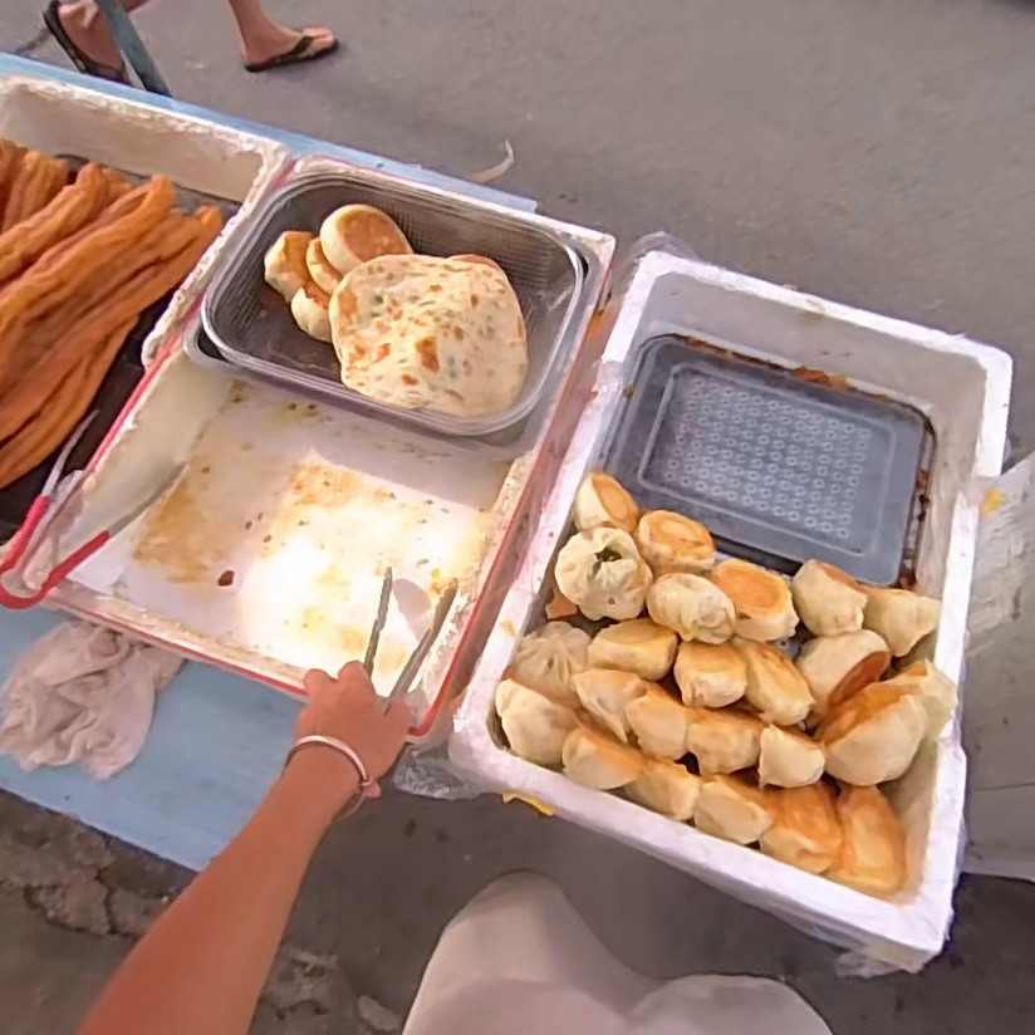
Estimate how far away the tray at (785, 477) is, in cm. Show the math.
Edges: (610, 433), (917, 523)
Real size ≈ 35.4 cm
Size in the image = √((917 - 610)² + (523 - 433)²) = 320 px
Focal length ≈ 730 px
Depth = focal length · real size / size in the image = 730 · 35.4 / 320 = 80.8 cm
